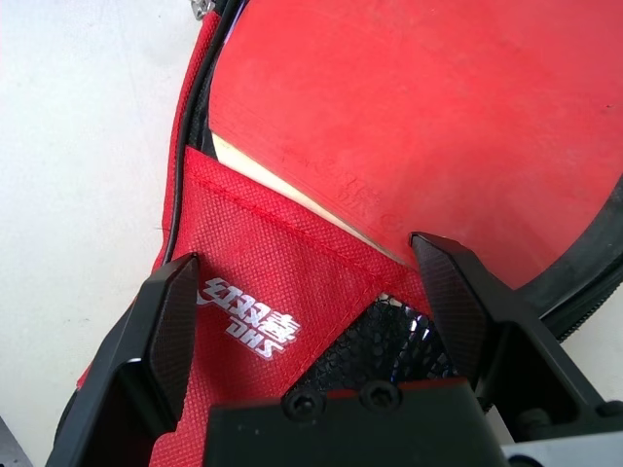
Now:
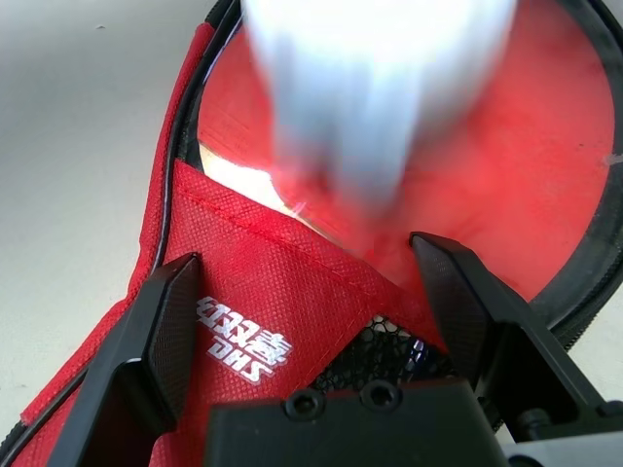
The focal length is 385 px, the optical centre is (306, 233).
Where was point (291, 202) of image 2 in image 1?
[298, 185]
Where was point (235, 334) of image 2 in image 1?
[248, 315]
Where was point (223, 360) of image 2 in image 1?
[239, 338]
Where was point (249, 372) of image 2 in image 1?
[263, 349]
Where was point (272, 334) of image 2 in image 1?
[281, 315]
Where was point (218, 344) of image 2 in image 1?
[235, 324]
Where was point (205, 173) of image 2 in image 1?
[216, 156]
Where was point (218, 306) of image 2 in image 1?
[230, 289]
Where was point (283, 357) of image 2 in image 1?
[293, 335]
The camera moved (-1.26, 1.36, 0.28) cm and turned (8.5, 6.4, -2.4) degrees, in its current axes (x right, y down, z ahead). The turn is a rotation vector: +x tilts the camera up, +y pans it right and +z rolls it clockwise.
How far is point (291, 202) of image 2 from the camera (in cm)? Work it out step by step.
In image 1: (298, 185)
Lens distortion: small
Corrected for the turn = (298, 185) rotated by (-8.5, -6.4, 2.4) degrees = (256, 241)
Parallax in y = 241 − 202 = 39 px
Pixels from centre = 241 − 233 = 8 px
Depth = (focal length × move down − pixels from centre × move ahead) / parallax = (385 × 1.36 − 8 × 0.28) / 39 = (523.6 − 2.24) / 39 = 521.36 / 39 = 13.4 cm
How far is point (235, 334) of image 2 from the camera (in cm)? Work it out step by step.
In image 1: (248, 315)
Lens distortion: small
Corrected for the turn = (248, 315) rotated by (-8.5, -6.4, 2.4) degrees = (194, 376)
Parallax in y = 376 − 334 = 42 px
Pixels from centre = 376 − 233 = 143 px
Depth = (focal length × move down − pixels from centre × move ahead) / parallax = (385 × 1.36 − 143 × 0.28) / 42 = (523.6 − 40.04) / 42 = 483.56 / 42 = 11.5 cm
